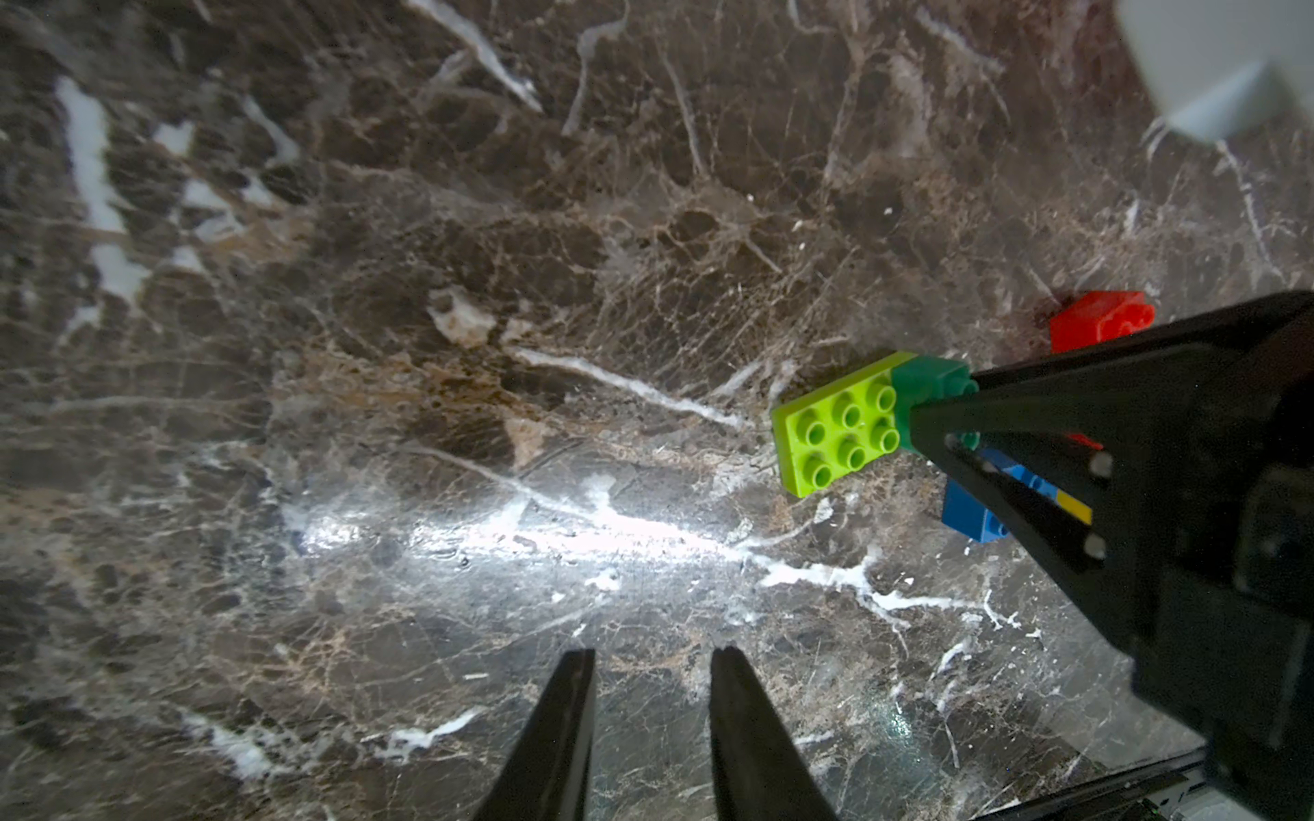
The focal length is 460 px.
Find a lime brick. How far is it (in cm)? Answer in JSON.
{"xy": [832, 429], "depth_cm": 16.6}
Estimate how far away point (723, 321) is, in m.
0.15
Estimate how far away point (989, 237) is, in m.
0.19
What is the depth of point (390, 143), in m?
0.11
